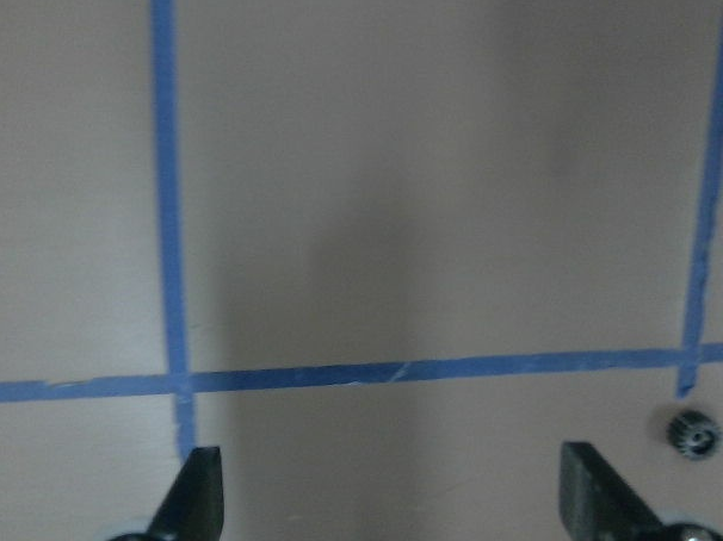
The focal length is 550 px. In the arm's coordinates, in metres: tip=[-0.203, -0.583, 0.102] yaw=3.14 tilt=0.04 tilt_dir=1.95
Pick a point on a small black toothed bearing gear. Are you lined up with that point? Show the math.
Small black toothed bearing gear: at (692, 433)
Spot straight below the gripper: (369, 347)
Error right in the picture ≈ 0.157 m
Error up in the picture ≈ -0.049 m
Picture right, in the arm's axes = (cos(yaw), sin(yaw)) = (cos(3.14), sin(3.14)) = (-1.000, 0.002)
Picture up, in the arm's axes = (-sin(yaw), cos(yaw)) = (-0.002, -1.000)
Move = error right * picture right + error up * picture up = 0.157 * (-1.000, 0.002) + (-0.049) * (-0.002, -1.000) = (-0.157, 0.049) m
Goal = tip + move = (-0.203, -0.583) + (-0.157, 0.049) = (-0.360, -0.534) m
Distance to move = sqrt((-0.157)^2 + 0.049^2) = 0.164 m
Lined up (within 0.02 m)? 0.164 >= 0.02, so no
